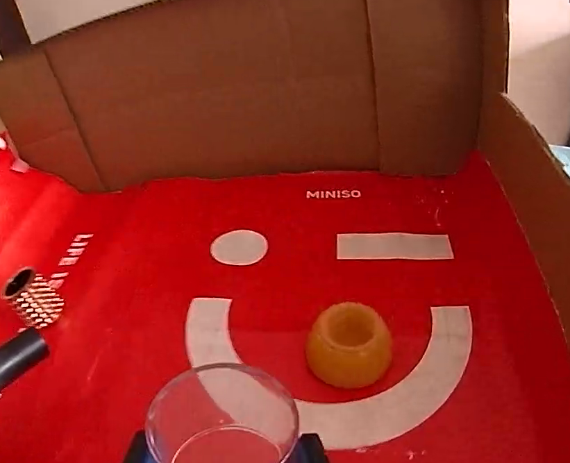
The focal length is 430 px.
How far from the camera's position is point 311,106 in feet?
0.882

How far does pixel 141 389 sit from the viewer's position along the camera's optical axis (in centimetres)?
17.2

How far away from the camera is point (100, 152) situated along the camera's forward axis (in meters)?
0.304

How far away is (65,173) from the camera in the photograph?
0.316 meters

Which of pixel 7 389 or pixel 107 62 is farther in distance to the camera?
pixel 107 62

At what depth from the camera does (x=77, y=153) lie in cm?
30.4

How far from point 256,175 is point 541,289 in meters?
0.203

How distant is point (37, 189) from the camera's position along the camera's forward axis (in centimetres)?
30.0

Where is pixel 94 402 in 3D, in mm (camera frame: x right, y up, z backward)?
(-87, -76, -167)

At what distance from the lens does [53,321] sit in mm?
212

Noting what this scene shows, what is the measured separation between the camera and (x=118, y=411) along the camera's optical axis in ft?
0.536

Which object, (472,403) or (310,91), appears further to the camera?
(310,91)

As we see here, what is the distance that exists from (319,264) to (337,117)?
10.2 centimetres

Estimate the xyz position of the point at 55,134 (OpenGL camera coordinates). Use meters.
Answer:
(-0.173, 0.085, -0.294)

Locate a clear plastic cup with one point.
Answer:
[221,445]

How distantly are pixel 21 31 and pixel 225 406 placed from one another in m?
1.560

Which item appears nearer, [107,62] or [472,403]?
[472,403]

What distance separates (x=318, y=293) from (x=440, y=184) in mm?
127
